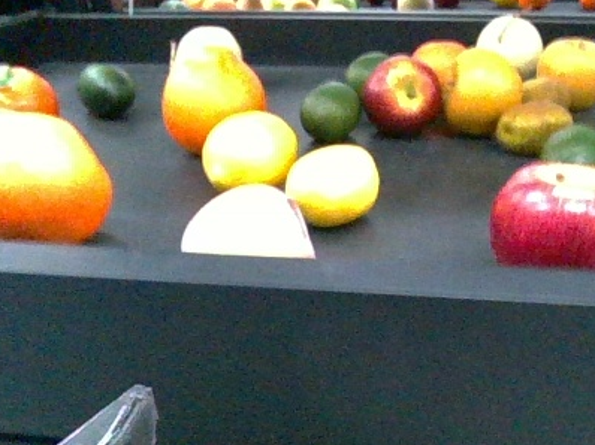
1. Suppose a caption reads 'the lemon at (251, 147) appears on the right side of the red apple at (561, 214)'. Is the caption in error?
yes
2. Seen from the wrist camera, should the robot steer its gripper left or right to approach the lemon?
left
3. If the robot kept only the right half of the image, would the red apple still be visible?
yes
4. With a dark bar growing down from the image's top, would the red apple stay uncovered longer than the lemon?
yes
